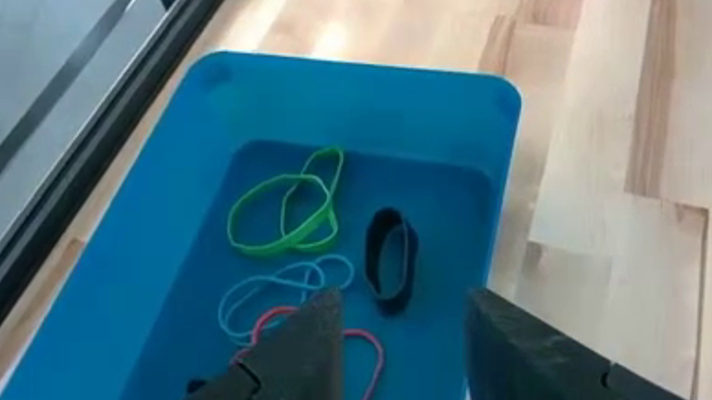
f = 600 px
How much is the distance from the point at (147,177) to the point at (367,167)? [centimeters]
12.7 centimeters.

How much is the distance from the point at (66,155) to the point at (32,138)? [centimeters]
151.4 centimeters.

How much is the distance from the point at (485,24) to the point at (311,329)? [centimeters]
37.9 centimeters.

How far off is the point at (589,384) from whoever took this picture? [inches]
2.7 inches.

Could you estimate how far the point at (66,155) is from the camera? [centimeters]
38.6 centimeters.

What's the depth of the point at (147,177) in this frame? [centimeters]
31.1 centimeters.

